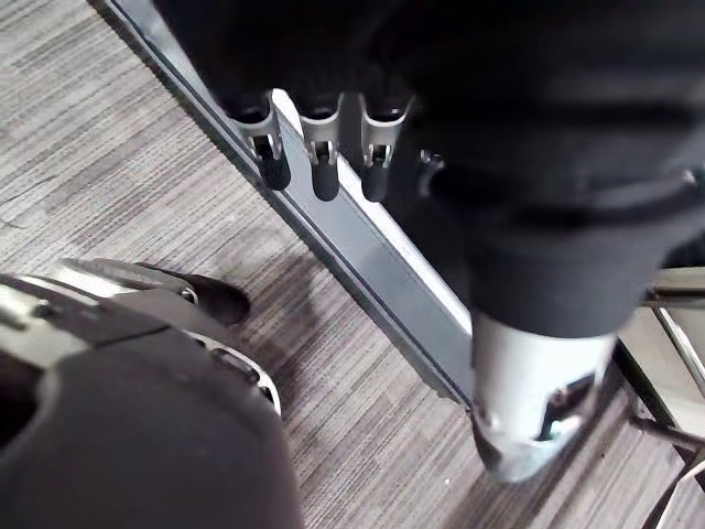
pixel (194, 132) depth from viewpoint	532 mm
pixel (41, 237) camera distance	467 mm
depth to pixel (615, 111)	47 mm
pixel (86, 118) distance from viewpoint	491 mm
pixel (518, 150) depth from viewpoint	55 mm
